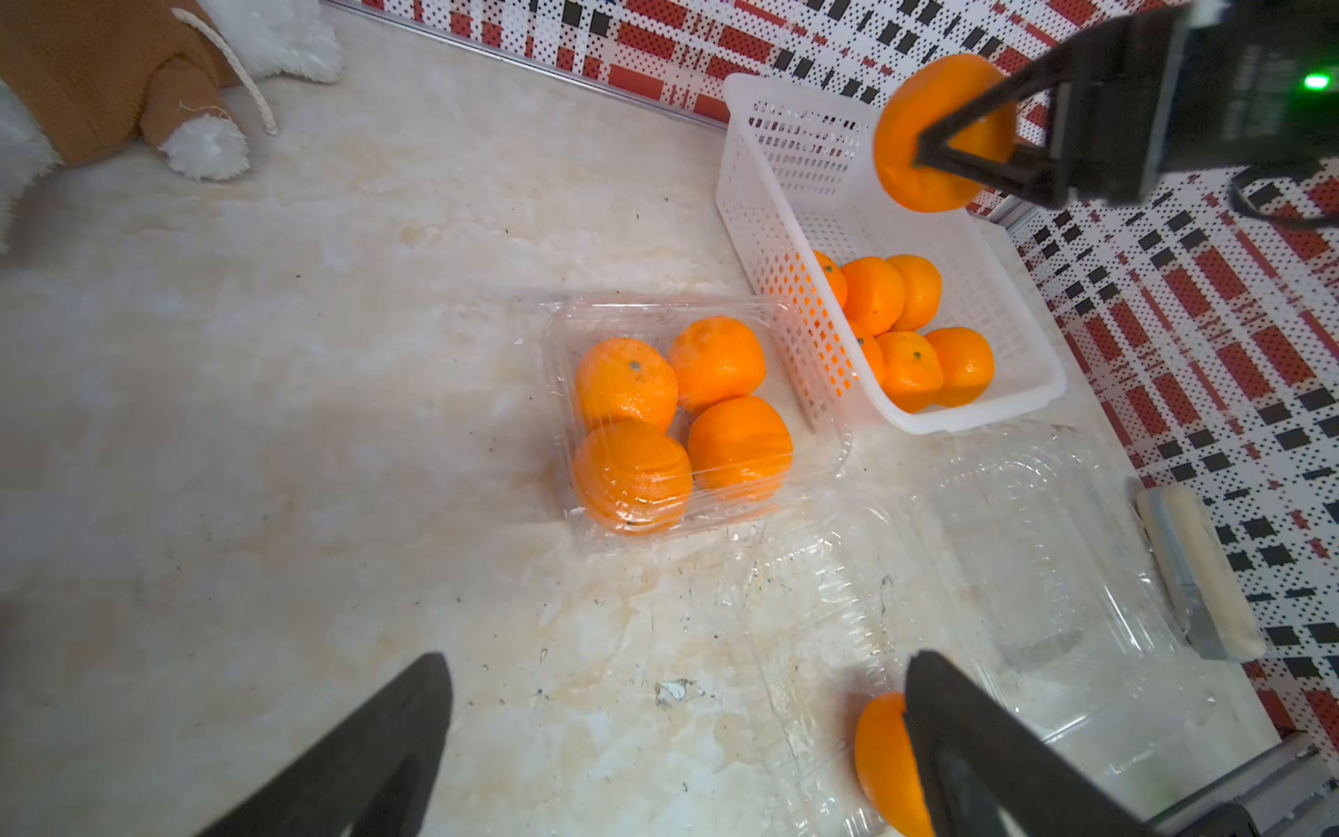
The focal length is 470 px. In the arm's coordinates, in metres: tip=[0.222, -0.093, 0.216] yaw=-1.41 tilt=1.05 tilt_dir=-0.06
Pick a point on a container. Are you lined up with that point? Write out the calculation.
Container: pixel (588, 321)
Where the gripper would land if lowered straight down: (541, 702)
Offset right in the picture ≈ 0.001 m
Offset up in the picture ≈ 0.250 m
Picture right, in the arm's axes = (cos(yaw), sin(yaw)) = (cos(-1.41), sin(-1.41)) = (0.160, -0.987)
Picture up, in the arm's axes = (-sin(yaw), cos(yaw)) = (0.987, 0.160)
Move = offset right × picture right + offset up × picture up = 0.001 × (0.160, -0.987) + 0.250 × (0.987, 0.160) = (0.247, 0.039) m
New position = tip + move = (0.222, -0.093) + (0.247, 0.039) = (0.469, -0.054) m
Length of the move = √(0.247² + 0.039²) = 0.250 m
Lined up (within 0.02 m)? 0.250 ≥ 0.02, so no
